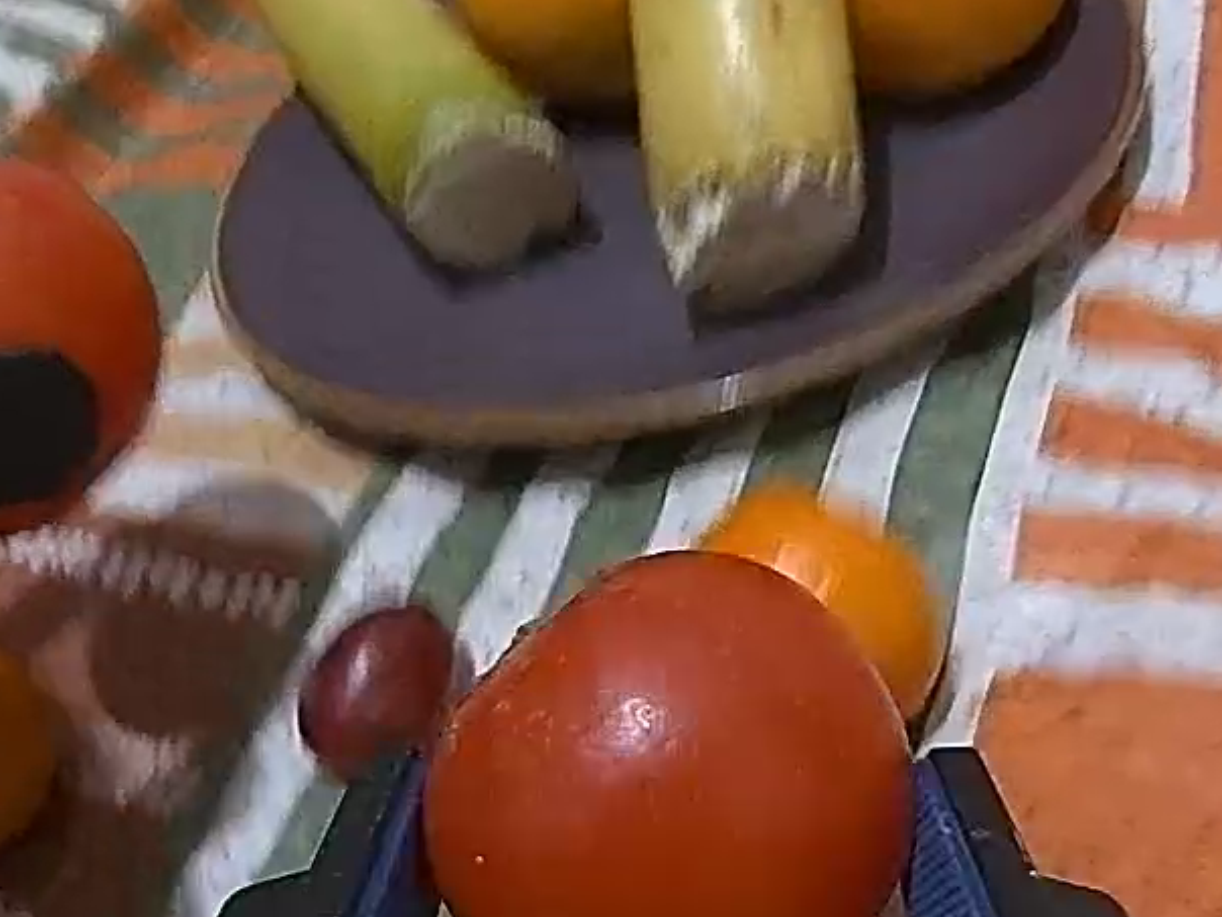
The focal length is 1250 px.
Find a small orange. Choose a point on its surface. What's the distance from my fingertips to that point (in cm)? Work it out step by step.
Where the fingertips would meet: at (672, 823), depth ~ 12.9 cm
Small orange: at (826, 549), depth ~ 14.7 cm
Ahead = object depth - fingertip depth = 14.7 - 12.9 = 1.8 cm
Right of the fingertips ~ 1.8 cm
Down from the fingertips ~ -2.8 cm
Distance = sqrt(ahead**2 + right**2 + down**2) = sqrt(1.8**2 + 1.8**2 + (-2.8)**2) = 3.8 cm
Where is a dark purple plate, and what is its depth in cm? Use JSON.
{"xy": [569, 349], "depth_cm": 21.7}
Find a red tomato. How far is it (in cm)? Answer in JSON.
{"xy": [670, 804], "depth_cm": 9.7}
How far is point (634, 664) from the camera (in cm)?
10.2
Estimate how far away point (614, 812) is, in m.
0.10
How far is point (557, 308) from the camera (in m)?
0.23
